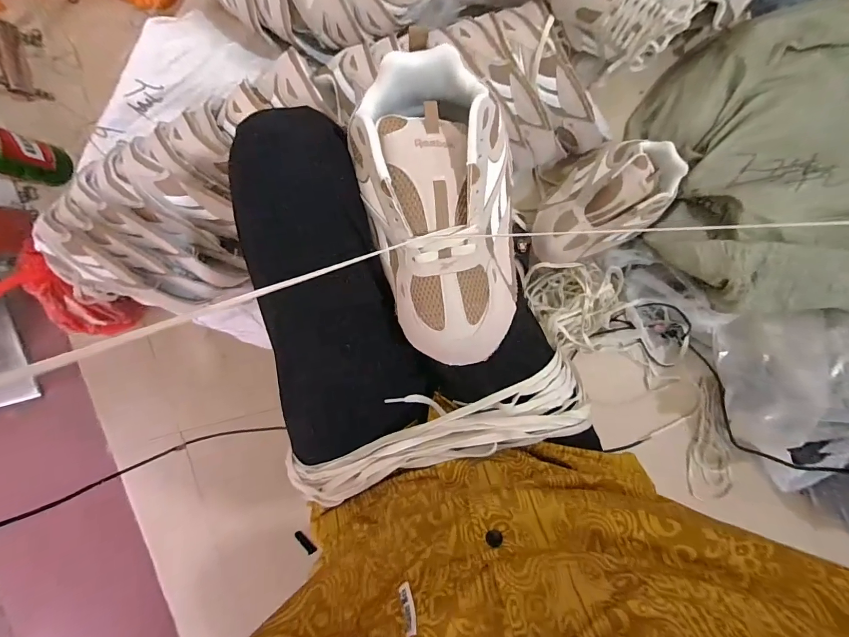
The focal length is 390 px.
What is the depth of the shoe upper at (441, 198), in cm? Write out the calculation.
Endpoints: (401, 50), (481, 362)
Actual size: about 26.4 cm
Size in pixels = sqrt((481 - 401)^2 + (362 - 50)^2) = 322 px
Depth = focal length * actual size / size in pixels = 390 * 26.4 / 322 = 32.0 cm
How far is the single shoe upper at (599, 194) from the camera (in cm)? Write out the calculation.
Endpoints: (533, 255), (685, 162)
Actual size: about 28.2 cm
Size in pixels = sqrt((685 - 533)^2 + (255 - 162)^2) = 178 px
Depth = focal length * actual size / size in pixels = 390 * 28.2 / 178 = 61.8 cm
